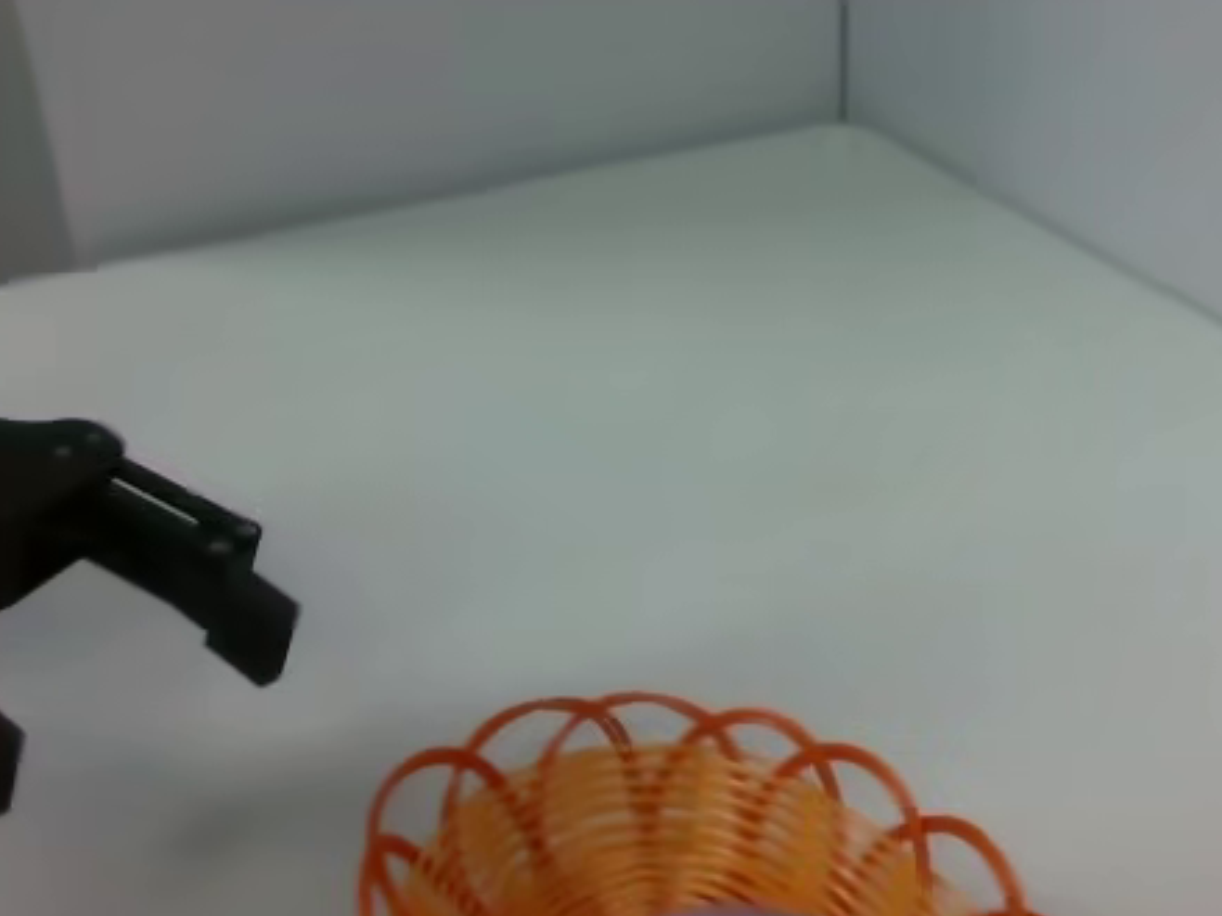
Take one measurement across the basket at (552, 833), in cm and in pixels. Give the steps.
Actual size ≈ 13.1 cm
Edges: (366, 839), (989, 839)
Size in pixels = 989 - 366 = 623 px
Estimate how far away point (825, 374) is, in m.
0.627
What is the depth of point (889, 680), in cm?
46.8
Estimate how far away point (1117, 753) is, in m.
0.437
